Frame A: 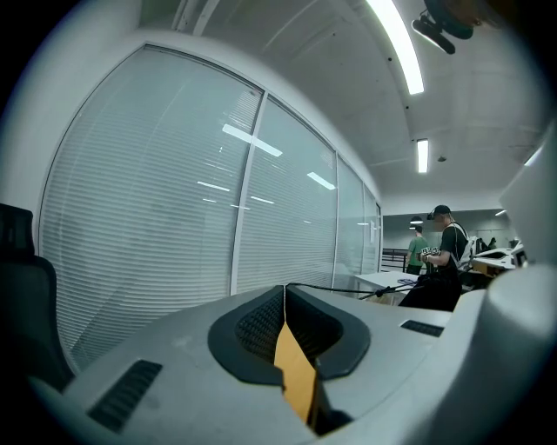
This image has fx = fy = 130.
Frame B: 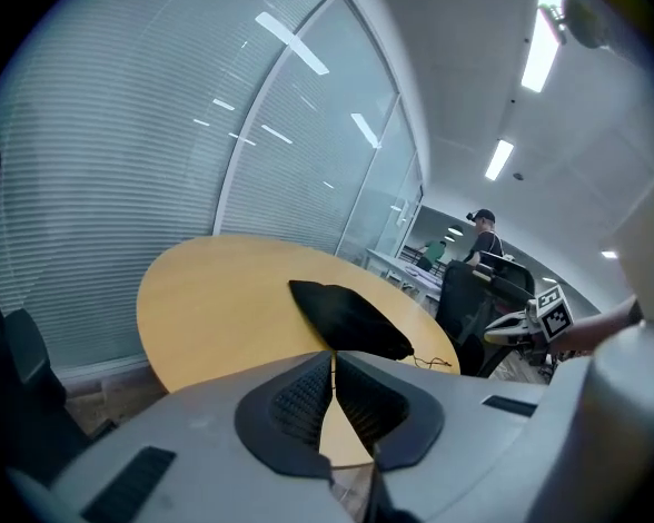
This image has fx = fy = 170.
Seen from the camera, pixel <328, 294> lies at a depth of 467 mm.
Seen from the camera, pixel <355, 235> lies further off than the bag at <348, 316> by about 1402 mm.
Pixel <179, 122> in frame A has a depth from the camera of 485 mm.
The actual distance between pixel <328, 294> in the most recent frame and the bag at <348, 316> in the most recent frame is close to 104 mm.
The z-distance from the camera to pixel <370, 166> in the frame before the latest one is 2793 mm.
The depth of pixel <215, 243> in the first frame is 615 mm.
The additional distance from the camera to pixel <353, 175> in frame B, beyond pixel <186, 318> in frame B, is 1056 mm.
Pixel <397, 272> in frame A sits 1755 mm from the camera.
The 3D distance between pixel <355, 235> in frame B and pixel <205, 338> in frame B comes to 1697 mm.
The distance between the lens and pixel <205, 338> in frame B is 208 mm.
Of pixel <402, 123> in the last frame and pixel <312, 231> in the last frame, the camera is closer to pixel <312, 231> in the last frame.
